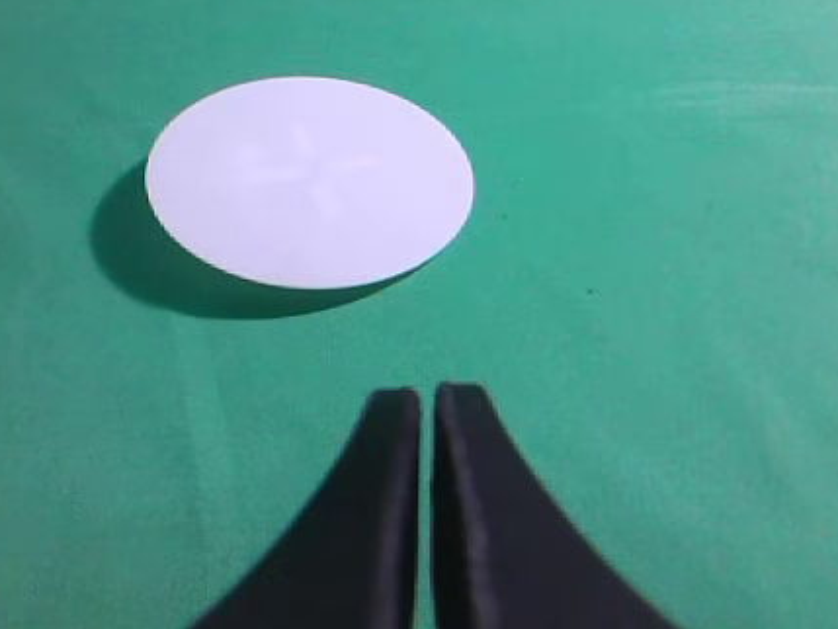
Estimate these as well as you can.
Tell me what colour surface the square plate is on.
The plate is round, not square, and it is on a green surface.
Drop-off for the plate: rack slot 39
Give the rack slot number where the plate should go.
The plate should go in rack slot 39.
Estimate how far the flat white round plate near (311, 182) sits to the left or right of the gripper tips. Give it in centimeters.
4.0 centimetres left
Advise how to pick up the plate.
Grip it gently by the rim.
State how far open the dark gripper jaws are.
Nearly shut, with a narrow gap.
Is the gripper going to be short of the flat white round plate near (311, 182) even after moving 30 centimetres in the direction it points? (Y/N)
N
